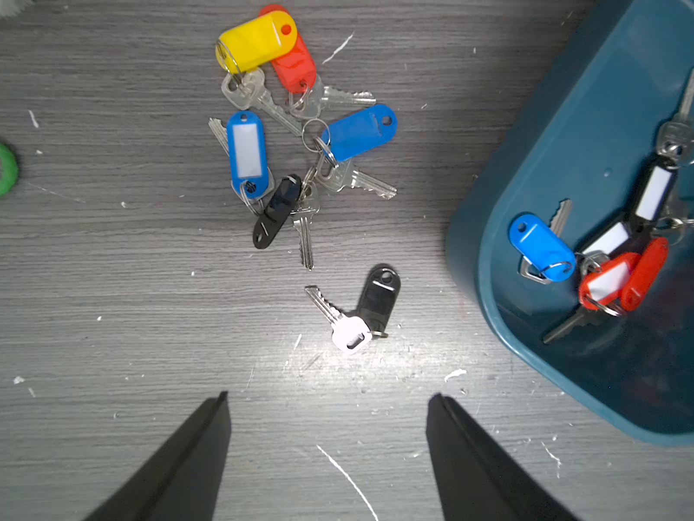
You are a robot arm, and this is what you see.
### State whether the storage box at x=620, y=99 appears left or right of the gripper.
Right

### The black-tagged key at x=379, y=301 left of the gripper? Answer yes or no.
No

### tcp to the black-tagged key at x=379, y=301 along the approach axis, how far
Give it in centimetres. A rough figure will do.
10 cm

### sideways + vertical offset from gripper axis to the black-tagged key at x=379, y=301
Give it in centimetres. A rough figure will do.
4 cm to the right, 3 cm down

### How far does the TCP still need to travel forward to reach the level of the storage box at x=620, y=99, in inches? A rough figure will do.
5 in

